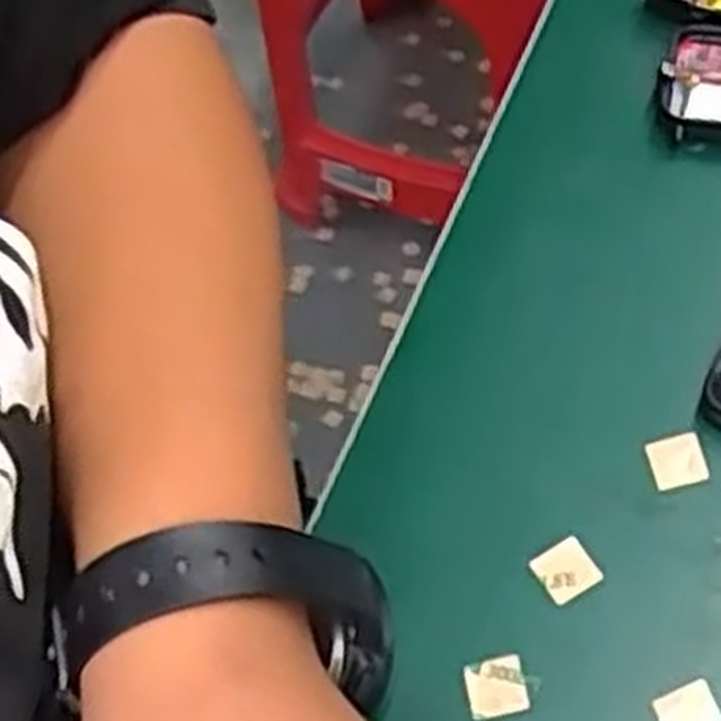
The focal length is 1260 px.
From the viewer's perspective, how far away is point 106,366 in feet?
1.069

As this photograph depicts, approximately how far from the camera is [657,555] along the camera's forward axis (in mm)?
342

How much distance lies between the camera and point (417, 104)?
1.399 meters

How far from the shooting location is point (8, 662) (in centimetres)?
28.7

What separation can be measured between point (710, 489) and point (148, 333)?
0.160 meters

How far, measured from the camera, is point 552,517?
36.0 centimetres

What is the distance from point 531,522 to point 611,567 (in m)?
0.030

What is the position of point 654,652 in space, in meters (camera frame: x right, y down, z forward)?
(0.079, 0.079, 0.326)

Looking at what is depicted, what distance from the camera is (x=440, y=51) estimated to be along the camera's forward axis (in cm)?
142.4

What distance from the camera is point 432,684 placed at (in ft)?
1.093

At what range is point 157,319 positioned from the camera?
33.4 cm

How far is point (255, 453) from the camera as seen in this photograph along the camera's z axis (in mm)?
322

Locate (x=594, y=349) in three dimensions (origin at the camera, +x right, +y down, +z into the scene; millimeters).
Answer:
(76, -4, 403)

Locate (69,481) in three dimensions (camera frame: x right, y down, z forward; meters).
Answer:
(-0.068, 0.029, 0.311)
